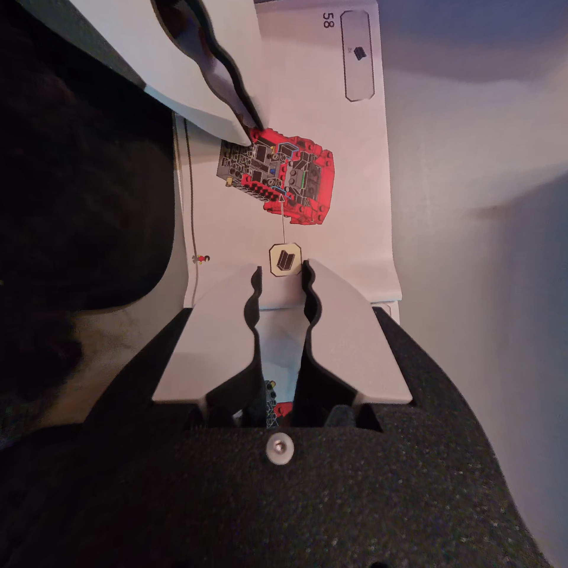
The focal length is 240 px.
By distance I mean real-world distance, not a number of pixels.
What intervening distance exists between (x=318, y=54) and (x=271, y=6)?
1.70 inches

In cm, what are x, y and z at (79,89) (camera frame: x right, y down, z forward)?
(-11.7, -11.1, 13.6)

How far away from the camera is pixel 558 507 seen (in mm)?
138

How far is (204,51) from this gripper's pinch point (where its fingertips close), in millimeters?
146

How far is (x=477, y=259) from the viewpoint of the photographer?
0.142 metres

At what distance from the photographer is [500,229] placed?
0.141 m

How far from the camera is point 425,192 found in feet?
0.473

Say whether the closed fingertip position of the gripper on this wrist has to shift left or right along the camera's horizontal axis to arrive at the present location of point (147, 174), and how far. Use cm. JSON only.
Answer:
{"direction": "left", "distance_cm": 7.9}

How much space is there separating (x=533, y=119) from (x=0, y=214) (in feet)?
1.034

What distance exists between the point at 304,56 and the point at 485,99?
112 millimetres

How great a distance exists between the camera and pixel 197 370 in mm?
70

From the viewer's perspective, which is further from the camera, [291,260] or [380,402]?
[291,260]

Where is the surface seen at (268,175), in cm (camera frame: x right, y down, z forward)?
(-1.0, -6.7, 14.8)

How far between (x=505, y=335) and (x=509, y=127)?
124mm

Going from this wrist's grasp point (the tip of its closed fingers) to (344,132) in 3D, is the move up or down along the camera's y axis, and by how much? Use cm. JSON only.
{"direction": "up", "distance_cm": 8.3}

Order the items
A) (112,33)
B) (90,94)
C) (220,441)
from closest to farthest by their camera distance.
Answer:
(220,441), (112,33), (90,94)

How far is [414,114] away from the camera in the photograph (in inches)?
5.70

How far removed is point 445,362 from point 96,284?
8.28 inches

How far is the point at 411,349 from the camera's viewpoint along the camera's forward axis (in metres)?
0.076

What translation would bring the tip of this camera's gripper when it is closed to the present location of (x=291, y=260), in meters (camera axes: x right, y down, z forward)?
(0.006, -0.005, 0.003)

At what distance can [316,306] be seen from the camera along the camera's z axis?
0.095 m

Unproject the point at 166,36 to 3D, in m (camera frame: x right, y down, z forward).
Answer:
(-0.050, -0.106, 0.102)

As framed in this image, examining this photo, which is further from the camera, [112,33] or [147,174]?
[147,174]

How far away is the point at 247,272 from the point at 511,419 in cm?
17.5

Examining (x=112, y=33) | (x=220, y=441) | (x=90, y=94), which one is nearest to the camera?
(x=220, y=441)

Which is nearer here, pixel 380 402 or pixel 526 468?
pixel 380 402

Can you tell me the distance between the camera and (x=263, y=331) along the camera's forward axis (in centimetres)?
14.8
